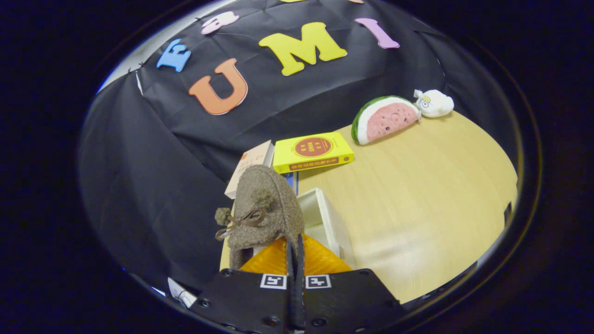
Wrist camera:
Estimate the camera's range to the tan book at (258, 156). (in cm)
58.9 cm.
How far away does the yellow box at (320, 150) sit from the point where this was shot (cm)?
49.9 cm.
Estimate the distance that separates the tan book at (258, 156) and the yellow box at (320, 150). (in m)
0.255 m.
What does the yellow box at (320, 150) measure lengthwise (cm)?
26.5 cm.
